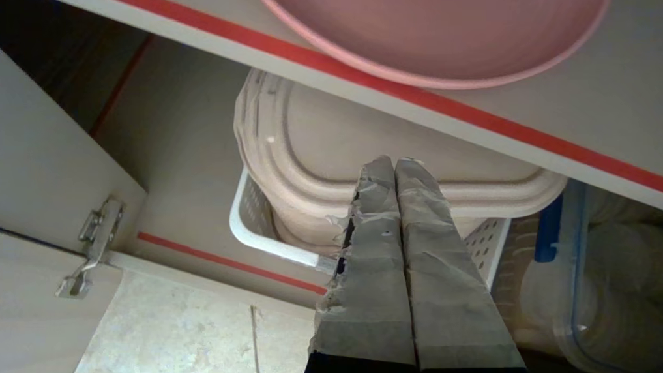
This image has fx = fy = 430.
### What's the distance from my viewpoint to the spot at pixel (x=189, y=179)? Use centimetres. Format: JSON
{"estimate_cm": 59.6}

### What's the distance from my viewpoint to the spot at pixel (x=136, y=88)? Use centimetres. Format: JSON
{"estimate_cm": 62.4}

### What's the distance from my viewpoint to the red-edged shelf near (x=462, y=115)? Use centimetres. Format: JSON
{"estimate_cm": 19.7}

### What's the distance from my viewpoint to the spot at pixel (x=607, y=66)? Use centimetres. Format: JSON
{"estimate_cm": 21.7}

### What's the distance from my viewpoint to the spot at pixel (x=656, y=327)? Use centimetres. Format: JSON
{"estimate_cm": 40.2}

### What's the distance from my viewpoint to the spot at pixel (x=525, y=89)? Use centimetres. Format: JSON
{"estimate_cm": 20.5}

